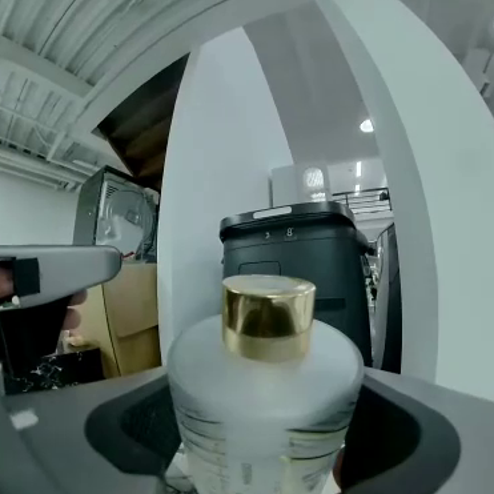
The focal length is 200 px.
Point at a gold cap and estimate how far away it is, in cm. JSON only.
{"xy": [265, 309], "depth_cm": 5.5}
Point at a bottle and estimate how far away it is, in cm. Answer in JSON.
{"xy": [265, 380], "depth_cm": 5.5}
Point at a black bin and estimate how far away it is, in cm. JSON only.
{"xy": [313, 243], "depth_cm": 64.2}
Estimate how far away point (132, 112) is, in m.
1.363
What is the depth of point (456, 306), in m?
0.238
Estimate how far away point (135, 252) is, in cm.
141.9
